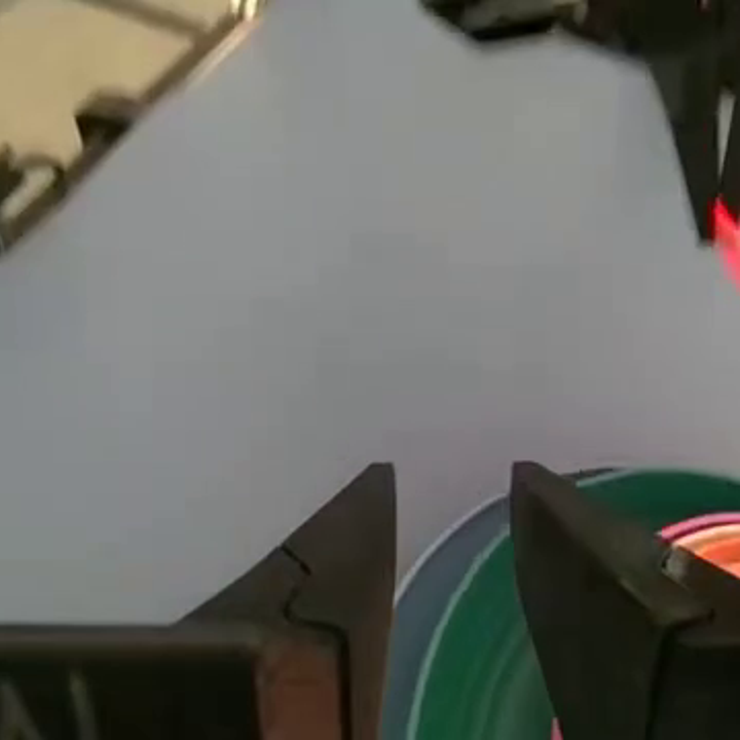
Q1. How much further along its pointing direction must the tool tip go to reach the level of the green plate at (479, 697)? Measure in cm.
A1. 8.1 centimetres

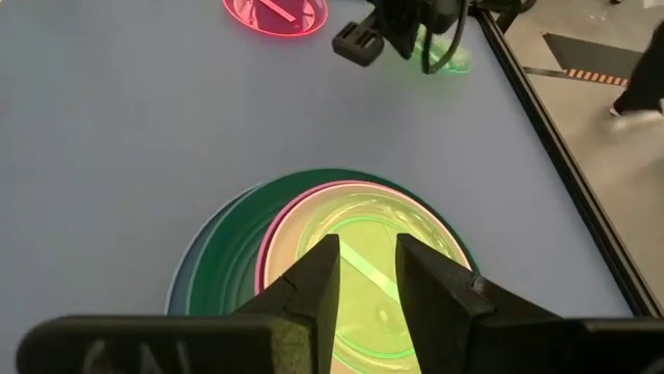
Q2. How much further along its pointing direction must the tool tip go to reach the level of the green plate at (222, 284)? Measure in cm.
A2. 11.9 centimetres

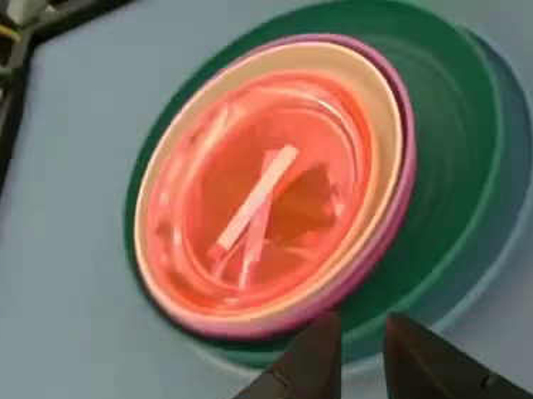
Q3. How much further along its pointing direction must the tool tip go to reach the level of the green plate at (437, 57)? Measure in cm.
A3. 19.8 centimetres

